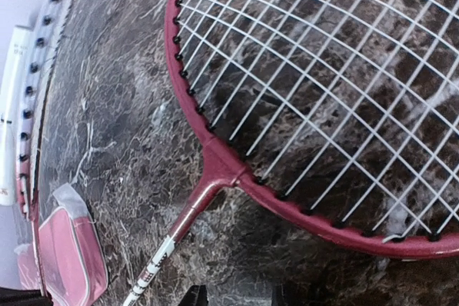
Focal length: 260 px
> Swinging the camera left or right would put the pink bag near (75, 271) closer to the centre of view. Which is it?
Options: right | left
left
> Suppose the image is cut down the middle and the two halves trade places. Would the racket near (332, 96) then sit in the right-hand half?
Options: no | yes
no
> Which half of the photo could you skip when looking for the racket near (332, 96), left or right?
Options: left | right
left
